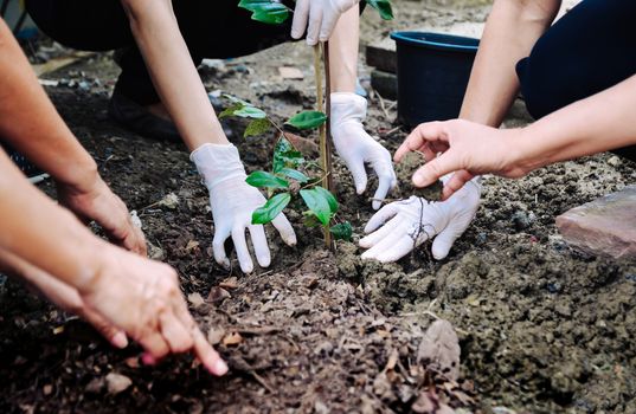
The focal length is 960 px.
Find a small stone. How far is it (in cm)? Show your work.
Position in the image: (441, 349)
Edges: (434, 322), (449, 379)
Apparent span = √((449 − 434)² + (379 − 322)²) = 59 px
Real span ≈ 7.8 cm
Depth = focal length × real span / apparent span = 960 × 7.8 / 59 = 126.9 cm
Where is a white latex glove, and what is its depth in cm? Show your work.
Position in the image: (236, 207)
Edges: (207, 144), (262, 266)
Apparent span = √((262 − 207)² + (266 − 144)²) = 134 px
Real span ≈ 21.3 cm
Depth = focal length × real span / apparent span = 960 × 21.3 / 134 = 152.6 cm
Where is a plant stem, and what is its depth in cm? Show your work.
Position in the image: (321, 131)
Edges: (319, 44), (331, 247)
Apparent span = √((331 − 319)² + (247 − 44)²) = 203 px
Real span ≈ 30.5 cm
Depth = focal length × real span / apparent span = 960 × 30.5 / 203 = 144.2 cm
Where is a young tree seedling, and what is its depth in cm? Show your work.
Position in the image: (290, 173)
Edges: (231, 96), (329, 241)
Apparent span = √((329 − 231)² + (241 − 96)²) = 175 px
Real span ≈ 25.1 cm
Depth = focal length × real span / apparent span = 960 × 25.1 / 175 = 137.7 cm
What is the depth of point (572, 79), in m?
1.506
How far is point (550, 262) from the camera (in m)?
1.459
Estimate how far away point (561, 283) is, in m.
1.434
